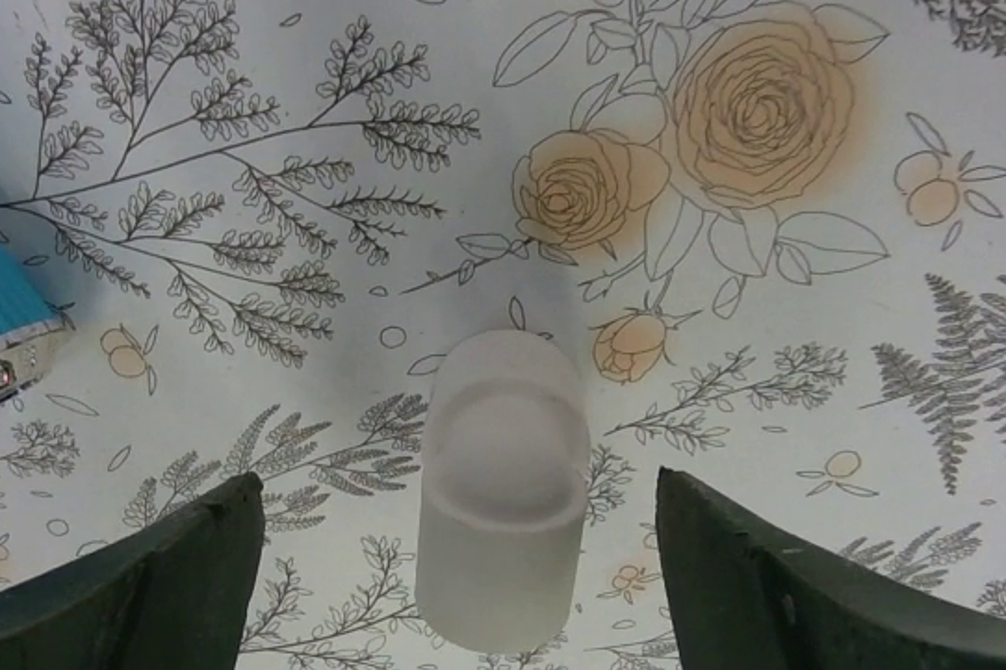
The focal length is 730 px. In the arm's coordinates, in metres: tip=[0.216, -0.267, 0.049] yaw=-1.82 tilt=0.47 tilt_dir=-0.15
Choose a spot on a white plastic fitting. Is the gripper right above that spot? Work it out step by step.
White plastic fitting: at (503, 507)
Spot straight below the gripper: (457, 495)
Gap right in the image ~ 0.010 m
Gap up in the image ~ 0.005 m
Image right, in the arm's axes = (cos(yaw), sin(yaw)) = (cos(-1.82), sin(-1.82)) = (-0.247, -0.969)
Image up, in the arm's axes = (-sin(yaw), cos(yaw)) = (0.969, -0.247)
Move = gap right * image right + gap up * image up = 0.010 * (-0.247, -0.969) + 0.005 * (0.969, -0.247) = (0.002, -0.011) m
New position = tip + move = (0.216, -0.267) + (0.002, -0.011) = (0.218, -0.278) m
Distance to move = sqrt(0.002**2 + (-0.011)**2) = 0.011 m
Lined up (within 0.02 m)? 0.011 < 0.02, so yes
